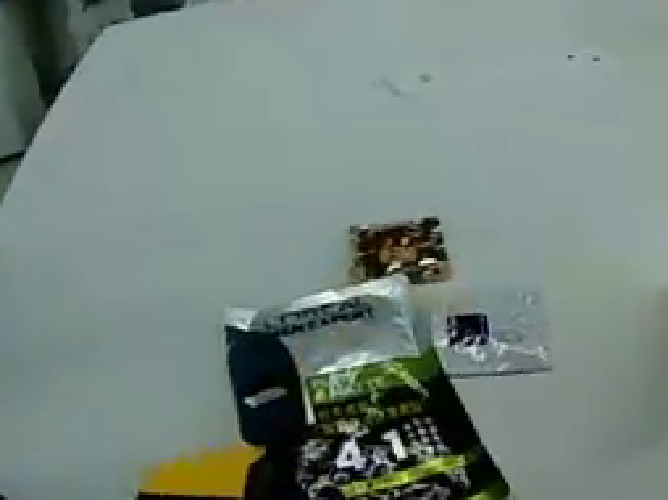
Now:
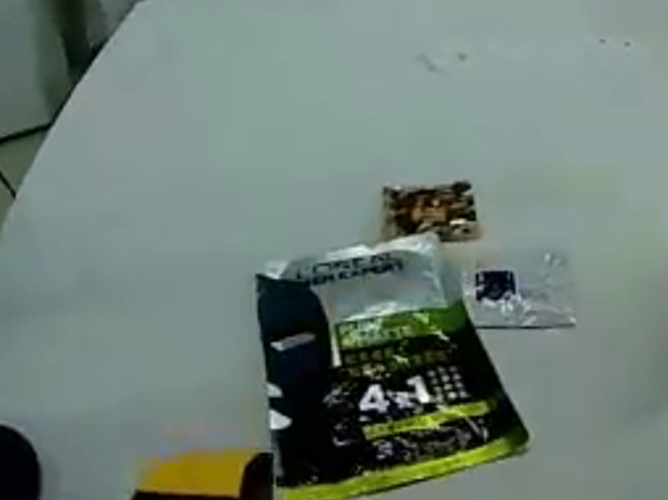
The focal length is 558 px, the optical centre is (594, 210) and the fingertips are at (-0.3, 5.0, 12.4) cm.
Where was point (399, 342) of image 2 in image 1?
[372, 394]
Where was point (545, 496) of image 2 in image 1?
out of view
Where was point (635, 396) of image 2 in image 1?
[617, 439]
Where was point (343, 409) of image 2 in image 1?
[320, 466]
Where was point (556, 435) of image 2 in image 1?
[540, 483]
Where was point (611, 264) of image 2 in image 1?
[585, 301]
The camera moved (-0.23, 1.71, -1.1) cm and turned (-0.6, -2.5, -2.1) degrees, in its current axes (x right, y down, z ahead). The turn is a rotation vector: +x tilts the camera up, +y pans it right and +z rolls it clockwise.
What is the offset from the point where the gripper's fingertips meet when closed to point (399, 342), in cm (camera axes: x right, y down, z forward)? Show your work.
Match in image 1: (372, 394)
Lens distortion: too large to triangulate
Estimated depth ≈ 27.1 cm
Right of the camera ≈ -10.1 cm
Down from the camera ≈ 6.8 cm
From the fingertips = (right, down, depth) − fingertips = (-10.1, 6.8, 27.1) − (-0.3, 5.0, 12.4) = (-9.8, 1.8, 14.7) cm
Between the fingers? no
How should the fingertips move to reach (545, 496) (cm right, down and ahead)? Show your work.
Match in image 1: out of view, so can't triangulate
Estimated depth ≈ 21.8 cm
Right of the camera ≈ -2.1 cm
Down from the camera ≈ 12.4 cm
From the fingertips = (right, down, depth) − fingertips = (-2.1, 12.4, 21.8) − (-0.3, 5.0, 12.4) = (-1.8, 7.4, 9.4) cm
Between the fingers? no
